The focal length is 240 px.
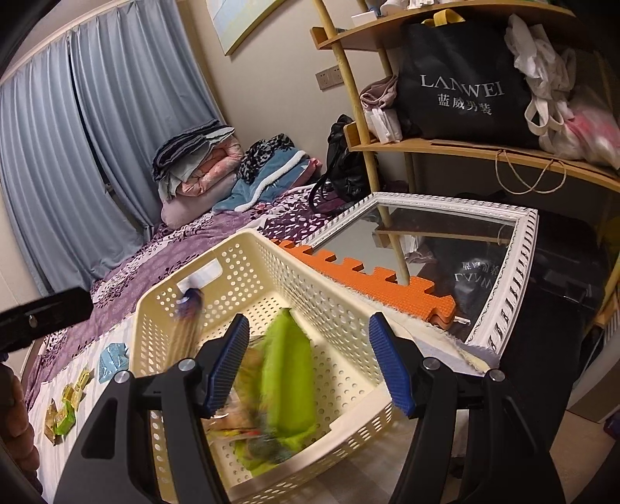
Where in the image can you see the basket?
(271,271)

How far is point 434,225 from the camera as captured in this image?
386mm

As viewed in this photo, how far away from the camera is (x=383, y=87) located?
47.7 cm

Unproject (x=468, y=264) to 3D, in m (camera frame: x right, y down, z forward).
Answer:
(0.220, 0.013, 0.277)

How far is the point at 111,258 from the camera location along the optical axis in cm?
120.4

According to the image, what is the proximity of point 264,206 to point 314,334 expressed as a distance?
0.883 meters

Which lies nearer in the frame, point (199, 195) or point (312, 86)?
point (312, 86)

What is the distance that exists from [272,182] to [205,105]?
0.995 meters

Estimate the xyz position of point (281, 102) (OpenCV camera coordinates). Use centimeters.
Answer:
(-15.1, -81.8, 108.5)

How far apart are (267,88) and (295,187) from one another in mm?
623

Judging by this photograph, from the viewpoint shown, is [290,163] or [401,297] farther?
[290,163]

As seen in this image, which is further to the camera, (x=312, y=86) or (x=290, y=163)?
(x=290, y=163)

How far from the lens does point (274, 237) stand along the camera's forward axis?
30.18 inches

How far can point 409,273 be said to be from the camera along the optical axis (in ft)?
1.026

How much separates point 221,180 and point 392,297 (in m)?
1.306

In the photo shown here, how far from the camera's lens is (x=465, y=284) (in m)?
0.253

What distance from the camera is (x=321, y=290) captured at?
0.586 feet

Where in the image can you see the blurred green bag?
[288,372]

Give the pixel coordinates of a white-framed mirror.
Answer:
[519, 256]

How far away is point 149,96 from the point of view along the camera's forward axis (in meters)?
1.156

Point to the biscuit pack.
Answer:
[185, 326]
